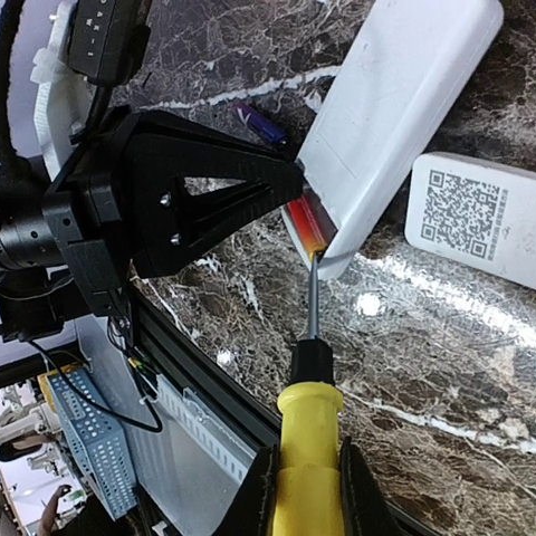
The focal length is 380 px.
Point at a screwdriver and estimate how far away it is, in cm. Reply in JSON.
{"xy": [309, 508], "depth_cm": 6.6}
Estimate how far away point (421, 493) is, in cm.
18.5
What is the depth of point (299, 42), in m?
0.171
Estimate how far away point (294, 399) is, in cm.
10.1
